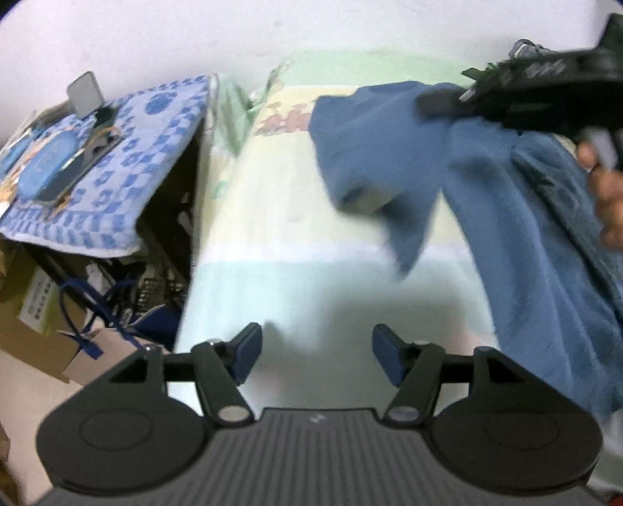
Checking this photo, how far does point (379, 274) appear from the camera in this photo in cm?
20.1

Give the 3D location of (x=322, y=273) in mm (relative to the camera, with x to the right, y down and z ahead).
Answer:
(2, 8, 202)

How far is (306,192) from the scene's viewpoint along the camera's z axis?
0.250 m

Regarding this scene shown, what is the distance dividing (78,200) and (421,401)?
1.437 ft

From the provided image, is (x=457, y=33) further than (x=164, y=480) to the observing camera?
Yes

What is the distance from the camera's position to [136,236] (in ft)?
0.919

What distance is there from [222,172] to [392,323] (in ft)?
1.297

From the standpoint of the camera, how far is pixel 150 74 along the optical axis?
1.747 feet

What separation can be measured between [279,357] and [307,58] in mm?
577

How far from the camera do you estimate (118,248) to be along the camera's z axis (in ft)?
0.926

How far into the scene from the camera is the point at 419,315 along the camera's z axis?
183 mm

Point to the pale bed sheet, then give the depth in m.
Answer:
[280, 241], 0.218 m

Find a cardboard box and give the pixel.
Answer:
(43, 331)

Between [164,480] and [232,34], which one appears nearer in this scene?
[164,480]

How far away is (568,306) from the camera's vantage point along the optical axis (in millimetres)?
168

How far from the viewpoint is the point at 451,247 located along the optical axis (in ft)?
0.705

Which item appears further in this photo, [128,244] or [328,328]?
[128,244]

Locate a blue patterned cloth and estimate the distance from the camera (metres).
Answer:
(117, 164), 0.330 metres

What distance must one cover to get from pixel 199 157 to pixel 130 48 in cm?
44.1

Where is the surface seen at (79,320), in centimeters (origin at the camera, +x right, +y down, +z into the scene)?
(-106.7, 25.6, 95.5)
